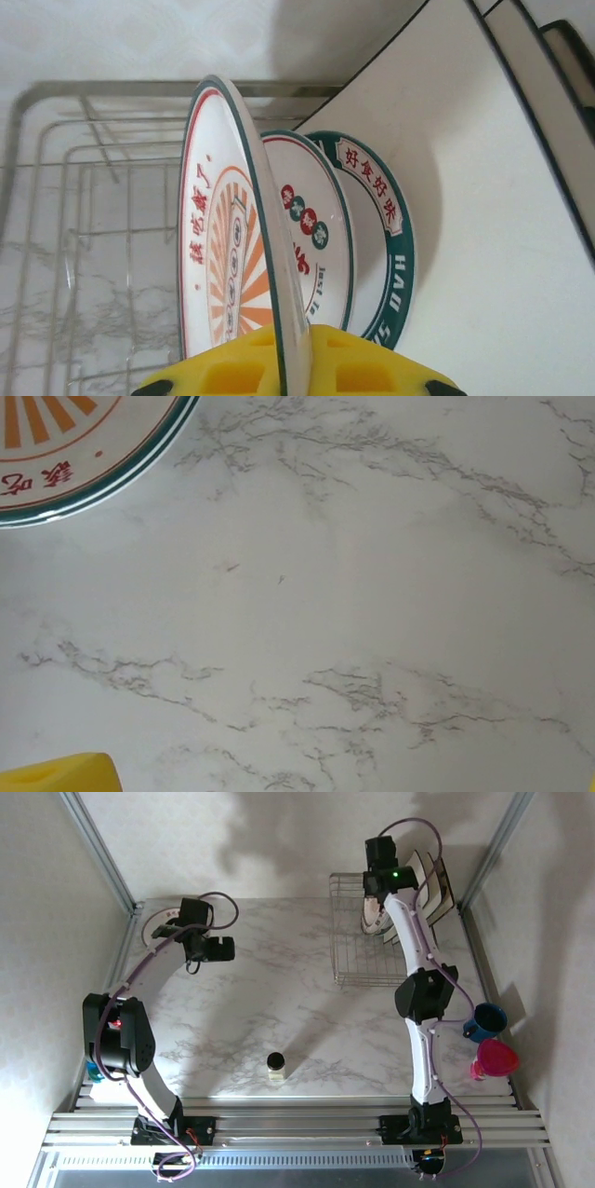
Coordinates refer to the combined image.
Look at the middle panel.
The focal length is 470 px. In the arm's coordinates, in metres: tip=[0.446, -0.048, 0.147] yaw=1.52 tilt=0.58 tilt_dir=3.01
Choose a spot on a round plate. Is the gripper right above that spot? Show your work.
Round plate: at (53, 423)
Where the gripper would land: (341, 714)
Error right in the image ≈ -0.140 m
Error up in the image ≈ 0.138 m
Image right, in the arm's axes = (cos(yaw), sin(yaw)) = (cos(1.52), sin(1.52)) = (0.051, 0.999)
Image up, in the arm's axes = (-sin(yaw), cos(yaw)) = (-0.999, 0.051)
Move = error right × image right + error up × image up = -0.140 × (0.051, 0.999) + 0.138 × (-0.999, 0.051) = (-0.145, -0.133) m
Goal = tip + move = (0.446, -0.048) + (-0.145, -0.133) = (0.301, -0.181) m
Length of the move = √((-0.145)² + (-0.133)²) = 0.197 m
Lined up (within 0.02 m)? 0.197 ≥ 0.02, so no
